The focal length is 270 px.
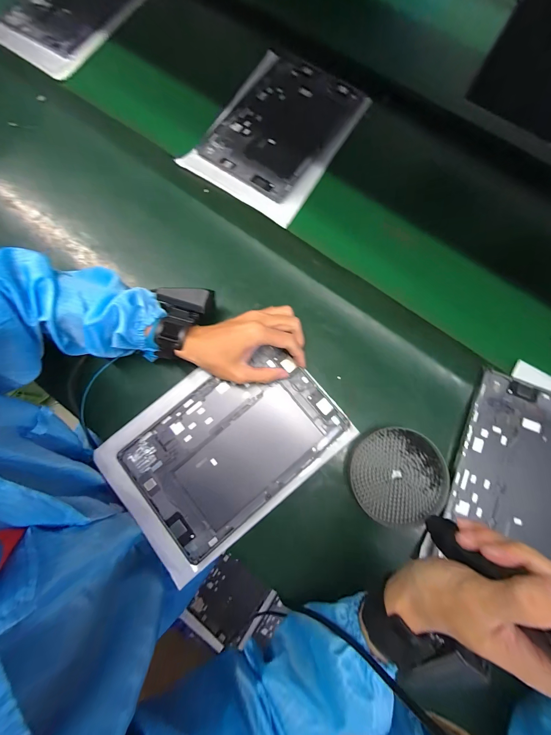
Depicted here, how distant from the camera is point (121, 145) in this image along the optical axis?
0.453 meters

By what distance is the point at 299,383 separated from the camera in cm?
36.4

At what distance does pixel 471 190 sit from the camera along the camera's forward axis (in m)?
0.457

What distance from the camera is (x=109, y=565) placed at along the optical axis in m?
0.271

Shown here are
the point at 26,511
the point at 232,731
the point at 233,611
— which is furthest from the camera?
the point at 233,611

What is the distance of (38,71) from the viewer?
1.589ft

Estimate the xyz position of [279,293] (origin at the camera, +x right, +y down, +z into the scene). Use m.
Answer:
(0.006, -0.110, 0.405)

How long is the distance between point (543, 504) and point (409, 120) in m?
0.584

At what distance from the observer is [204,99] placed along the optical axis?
0.472m

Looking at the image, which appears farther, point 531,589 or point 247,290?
point 247,290

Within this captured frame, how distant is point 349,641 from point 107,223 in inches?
24.26

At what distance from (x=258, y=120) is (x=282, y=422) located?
0.498 meters

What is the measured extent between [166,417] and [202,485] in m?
0.098

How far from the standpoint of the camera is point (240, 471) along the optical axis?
0.348 meters

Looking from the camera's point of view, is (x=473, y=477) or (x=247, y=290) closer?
(x=473, y=477)

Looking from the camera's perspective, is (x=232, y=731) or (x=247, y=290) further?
(x=247, y=290)

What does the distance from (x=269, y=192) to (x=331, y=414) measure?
0.350m

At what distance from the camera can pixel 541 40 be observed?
0.314m

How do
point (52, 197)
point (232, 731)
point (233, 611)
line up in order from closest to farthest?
1. point (232, 731)
2. point (52, 197)
3. point (233, 611)

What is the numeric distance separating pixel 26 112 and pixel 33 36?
0.583 feet

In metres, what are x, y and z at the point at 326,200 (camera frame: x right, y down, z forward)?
(0.079, -0.256, 0.421)

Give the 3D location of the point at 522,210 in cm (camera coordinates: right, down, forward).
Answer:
(40.6, -25.9, 45.1)

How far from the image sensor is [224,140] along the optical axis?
44.9 cm
